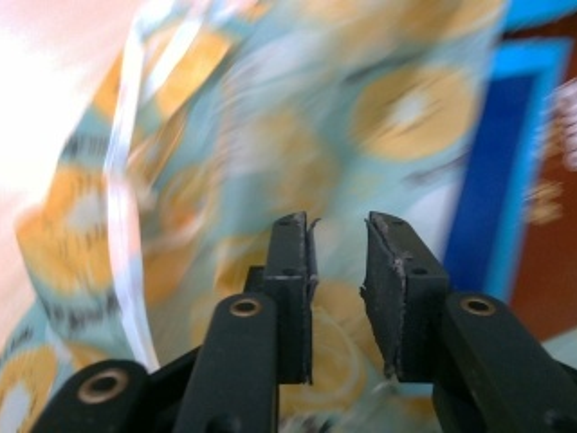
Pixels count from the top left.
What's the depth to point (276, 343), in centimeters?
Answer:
6.5 centimeters.
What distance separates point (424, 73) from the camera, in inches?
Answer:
6.5 inches.
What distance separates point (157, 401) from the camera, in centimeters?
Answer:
6.4 centimeters.
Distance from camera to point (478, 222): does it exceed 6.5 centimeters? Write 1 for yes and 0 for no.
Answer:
1
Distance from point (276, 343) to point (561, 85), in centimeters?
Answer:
16.8 centimeters.
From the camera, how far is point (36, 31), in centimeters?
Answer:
27.6 centimeters.
